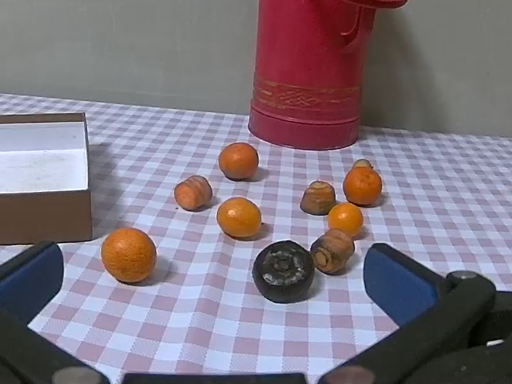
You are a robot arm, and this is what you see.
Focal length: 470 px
How wide must the gripper open to fit around the dark round fruit located at 283,268? Roughly is fine.
=> 4 centimetres
Which is more close to camera, the brownish fruit located at 193,192 or the dark round fruit located at 283,268?
=> The dark round fruit
Estimate the camera's range to the small tan fruit located at 332,252. Roughly is fine.
=> 32 centimetres
